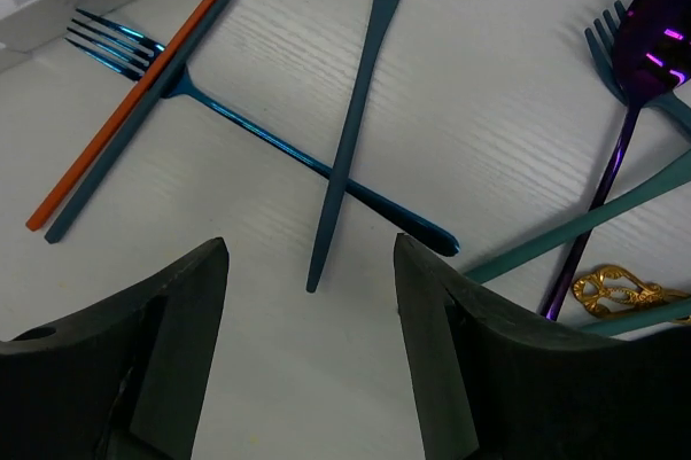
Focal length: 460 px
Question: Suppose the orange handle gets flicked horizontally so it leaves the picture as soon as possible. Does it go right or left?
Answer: left

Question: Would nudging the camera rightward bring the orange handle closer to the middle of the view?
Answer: no

